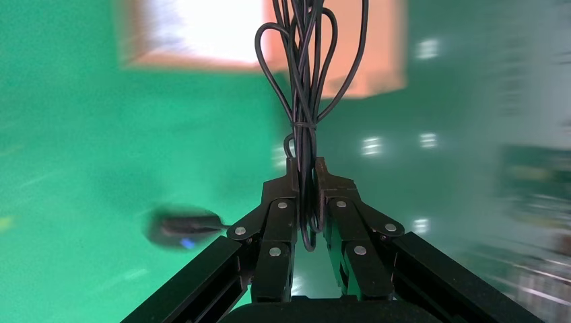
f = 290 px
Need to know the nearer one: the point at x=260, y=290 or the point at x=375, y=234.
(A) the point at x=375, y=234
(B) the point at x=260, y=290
(B)
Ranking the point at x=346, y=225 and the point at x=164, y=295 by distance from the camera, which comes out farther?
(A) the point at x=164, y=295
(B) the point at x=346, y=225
(B)
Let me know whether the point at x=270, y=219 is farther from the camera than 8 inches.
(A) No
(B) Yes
(A)
